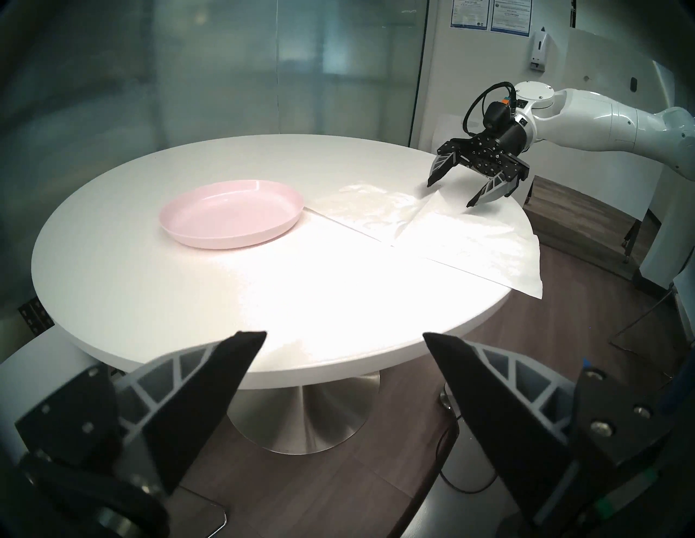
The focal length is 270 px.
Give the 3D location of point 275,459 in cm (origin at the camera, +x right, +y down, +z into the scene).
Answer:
(-21.6, 58.5, 73.7)

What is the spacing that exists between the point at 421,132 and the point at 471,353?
2.302m

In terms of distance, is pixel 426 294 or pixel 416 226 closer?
pixel 426 294

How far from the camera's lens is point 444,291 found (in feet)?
0.817

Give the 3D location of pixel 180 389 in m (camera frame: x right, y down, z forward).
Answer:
(-0.046, 0.034, 0.067)

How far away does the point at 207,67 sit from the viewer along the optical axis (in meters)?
0.755

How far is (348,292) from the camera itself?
9.42 inches

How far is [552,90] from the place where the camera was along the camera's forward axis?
0.379m

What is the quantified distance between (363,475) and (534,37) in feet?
8.018

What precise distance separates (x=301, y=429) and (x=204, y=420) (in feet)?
2.878

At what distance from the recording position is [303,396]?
893 mm

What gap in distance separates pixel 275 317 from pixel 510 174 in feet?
1.229

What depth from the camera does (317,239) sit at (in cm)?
31.4

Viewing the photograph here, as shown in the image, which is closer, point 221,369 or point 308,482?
point 221,369

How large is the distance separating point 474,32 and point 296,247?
220.4 cm

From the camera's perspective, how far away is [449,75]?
5.641 ft

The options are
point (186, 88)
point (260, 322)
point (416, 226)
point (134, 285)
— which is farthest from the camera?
point (186, 88)

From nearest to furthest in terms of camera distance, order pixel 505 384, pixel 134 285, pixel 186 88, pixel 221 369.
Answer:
1. pixel 505 384
2. pixel 221 369
3. pixel 134 285
4. pixel 186 88

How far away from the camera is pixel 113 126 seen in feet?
2.039

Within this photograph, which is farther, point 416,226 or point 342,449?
point 342,449

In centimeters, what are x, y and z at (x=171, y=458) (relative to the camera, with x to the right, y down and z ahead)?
(-4.6, 5.1, 5.9)

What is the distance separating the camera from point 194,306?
212 mm

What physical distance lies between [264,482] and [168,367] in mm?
868
